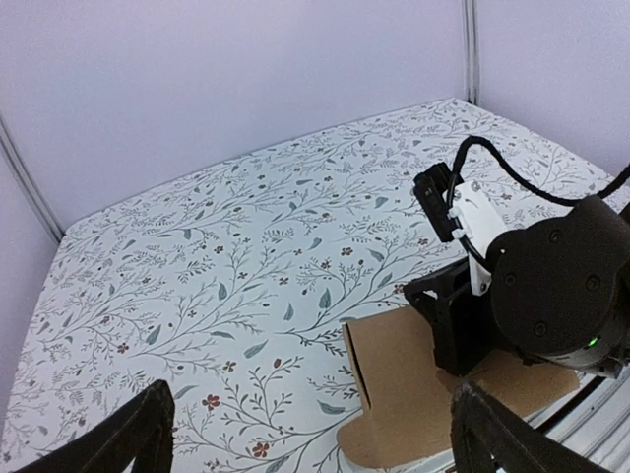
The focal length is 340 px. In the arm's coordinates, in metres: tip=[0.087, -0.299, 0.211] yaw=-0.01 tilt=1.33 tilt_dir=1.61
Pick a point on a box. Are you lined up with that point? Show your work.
Box: pixel (404, 426)
Where the gripper would land if it went straight down: below the image
Offset right in the image ≈ 0.043 m
Offset up in the image ≈ 0.037 m
Image right, in the arm's axes = (cos(yaw), sin(yaw)) = (cos(-0.01), sin(-0.01)) = (1.000, -0.010)
Image up, in the arm's axes = (-sin(yaw), cos(yaw)) = (0.010, 1.000)
Move = offset right · image right + offset up · image up = 0.043 · (1.000, -0.010) + 0.037 · (0.010, 1.000) = (0.043, 0.037) m
Goal = tip + move = (0.087, -0.299) + (0.043, 0.037) = (0.130, -0.262) m
Length of the move = √(0.043² + 0.037²) = 0.057 m
Lined up (within 0.02 m)? 0.057 ≥ 0.02, so no
